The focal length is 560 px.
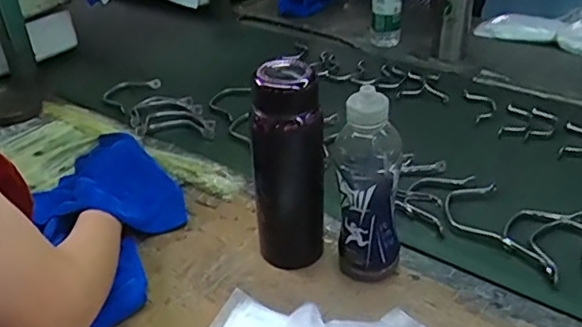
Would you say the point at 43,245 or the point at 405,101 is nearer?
the point at 43,245

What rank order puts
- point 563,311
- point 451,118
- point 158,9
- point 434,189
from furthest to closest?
point 158,9, point 451,118, point 434,189, point 563,311

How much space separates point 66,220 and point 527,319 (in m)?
0.538

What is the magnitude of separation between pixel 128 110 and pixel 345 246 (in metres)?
0.532

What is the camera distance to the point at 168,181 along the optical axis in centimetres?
78.6

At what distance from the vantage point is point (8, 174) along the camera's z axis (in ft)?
1.676

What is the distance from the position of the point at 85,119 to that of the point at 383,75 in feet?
1.843

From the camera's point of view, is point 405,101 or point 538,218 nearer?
point 538,218

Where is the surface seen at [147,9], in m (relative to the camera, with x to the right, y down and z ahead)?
(-0.364, -0.390, 1.429)

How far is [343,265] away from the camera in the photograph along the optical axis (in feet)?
2.138

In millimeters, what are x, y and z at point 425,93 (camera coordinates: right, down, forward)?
(249, -130, 1045)

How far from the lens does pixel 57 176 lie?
2.727ft

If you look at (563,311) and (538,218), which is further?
(538,218)

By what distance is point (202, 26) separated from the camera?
4.565ft

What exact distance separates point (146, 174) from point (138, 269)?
15.2 cm

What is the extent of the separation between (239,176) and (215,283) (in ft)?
0.675

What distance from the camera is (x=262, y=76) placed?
56.9 centimetres

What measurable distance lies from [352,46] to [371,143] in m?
0.742

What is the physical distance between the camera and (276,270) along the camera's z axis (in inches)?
26.26

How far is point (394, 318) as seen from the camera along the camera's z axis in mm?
555

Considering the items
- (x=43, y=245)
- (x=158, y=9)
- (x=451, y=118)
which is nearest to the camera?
(x=43, y=245)

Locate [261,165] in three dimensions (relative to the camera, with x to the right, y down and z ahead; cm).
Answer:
(-3.2, 0.2, 61.2)

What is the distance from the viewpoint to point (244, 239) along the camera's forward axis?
28.04 inches
